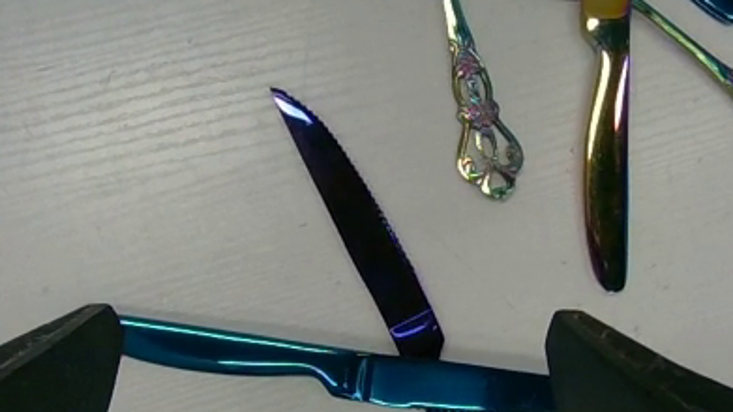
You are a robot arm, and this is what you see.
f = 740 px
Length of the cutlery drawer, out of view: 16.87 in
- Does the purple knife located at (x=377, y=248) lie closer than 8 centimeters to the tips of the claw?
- nope
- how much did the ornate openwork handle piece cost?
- Can't tell its price from a photo.
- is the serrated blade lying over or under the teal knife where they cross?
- under it
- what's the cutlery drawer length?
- 16.87 in
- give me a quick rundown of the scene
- Shiny metallic-colored cutlery is spread on a pale, wood-grain-look surface. There's a teal knife near the gripper's dark fingers, a dark purple serrated blade, an ornate iridescent handle and a gold-toned handle. More pieces are cut off at the top right.
